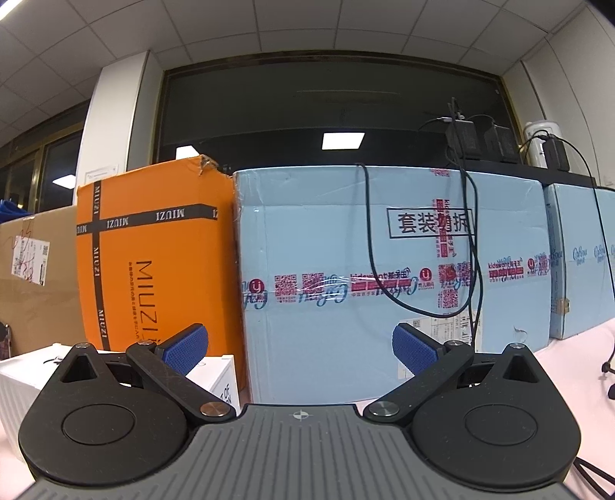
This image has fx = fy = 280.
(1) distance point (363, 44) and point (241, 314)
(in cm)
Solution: About 250.7 centimetres.
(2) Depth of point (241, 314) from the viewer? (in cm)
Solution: About 31.9 centimetres.
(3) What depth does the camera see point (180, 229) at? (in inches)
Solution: About 11.0 inches.
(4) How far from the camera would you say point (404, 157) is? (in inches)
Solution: About 135.6 inches.
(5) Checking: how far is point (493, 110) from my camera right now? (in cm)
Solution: About 223.5 centimetres.
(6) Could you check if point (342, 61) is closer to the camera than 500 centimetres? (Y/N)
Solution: Y.
